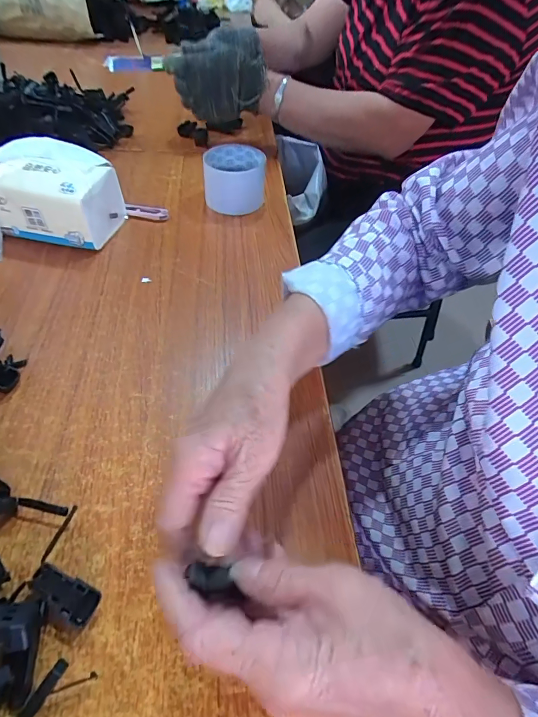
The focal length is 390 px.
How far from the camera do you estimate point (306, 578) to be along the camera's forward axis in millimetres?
195

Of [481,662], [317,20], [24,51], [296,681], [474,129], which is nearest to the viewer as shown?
[296,681]

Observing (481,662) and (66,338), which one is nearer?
(481,662)

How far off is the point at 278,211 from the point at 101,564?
0.47 meters

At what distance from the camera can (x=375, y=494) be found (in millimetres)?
384

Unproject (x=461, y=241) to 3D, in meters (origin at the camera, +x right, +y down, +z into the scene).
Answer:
(0.149, -0.091, 0.304)

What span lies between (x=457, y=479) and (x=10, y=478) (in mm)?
336

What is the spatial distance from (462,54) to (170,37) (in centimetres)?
98.5

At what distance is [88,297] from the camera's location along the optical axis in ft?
1.36

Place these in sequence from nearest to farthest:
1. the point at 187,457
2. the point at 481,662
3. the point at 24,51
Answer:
the point at 187,457
the point at 481,662
the point at 24,51

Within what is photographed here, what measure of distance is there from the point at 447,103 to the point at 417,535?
0.59 m

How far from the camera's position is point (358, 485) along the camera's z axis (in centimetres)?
39.2

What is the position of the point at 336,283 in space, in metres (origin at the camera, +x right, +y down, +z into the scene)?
(0.050, -0.056, 0.289)

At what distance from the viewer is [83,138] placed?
1.989 ft

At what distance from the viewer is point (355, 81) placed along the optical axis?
66.4 cm

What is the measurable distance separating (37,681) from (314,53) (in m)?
1.06

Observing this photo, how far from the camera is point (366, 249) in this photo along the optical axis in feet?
1.01

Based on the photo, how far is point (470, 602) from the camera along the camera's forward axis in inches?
10.82

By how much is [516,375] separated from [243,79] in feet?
1.88

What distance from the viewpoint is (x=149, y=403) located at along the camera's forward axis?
33.8cm

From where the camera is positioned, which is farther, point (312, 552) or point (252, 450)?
point (312, 552)

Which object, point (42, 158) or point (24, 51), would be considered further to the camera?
point (24, 51)

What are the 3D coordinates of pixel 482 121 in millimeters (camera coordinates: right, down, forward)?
(349, -390, 644)
